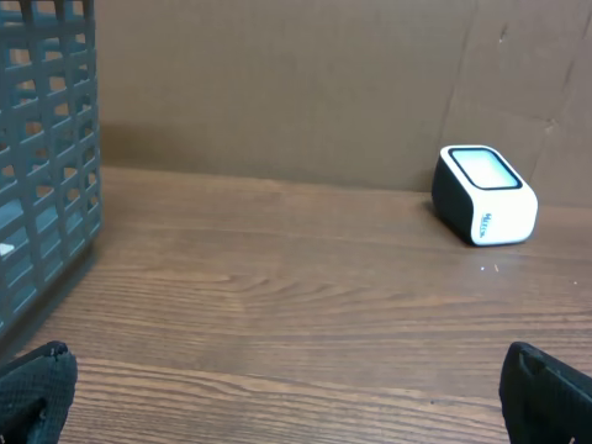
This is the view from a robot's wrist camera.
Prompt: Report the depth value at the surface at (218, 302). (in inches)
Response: 14.7 in

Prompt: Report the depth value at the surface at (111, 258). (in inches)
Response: 16.7 in

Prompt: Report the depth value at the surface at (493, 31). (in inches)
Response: 20.5 in

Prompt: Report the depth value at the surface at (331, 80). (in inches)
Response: 22.3 in

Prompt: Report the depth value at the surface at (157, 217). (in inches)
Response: 19.9 in

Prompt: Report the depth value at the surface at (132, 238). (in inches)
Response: 18.2 in

